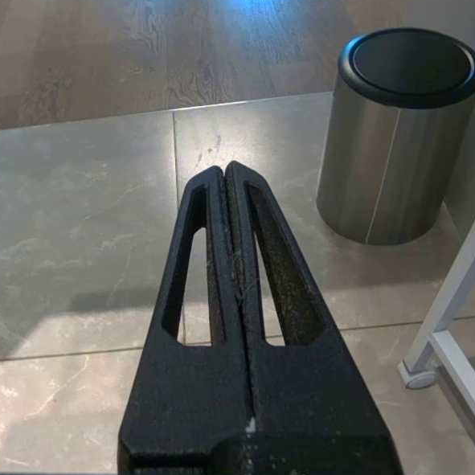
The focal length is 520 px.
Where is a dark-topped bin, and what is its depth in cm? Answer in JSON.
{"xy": [403, 133], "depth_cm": 74.8}
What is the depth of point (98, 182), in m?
1.089
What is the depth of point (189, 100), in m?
1.249
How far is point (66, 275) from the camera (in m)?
0.942
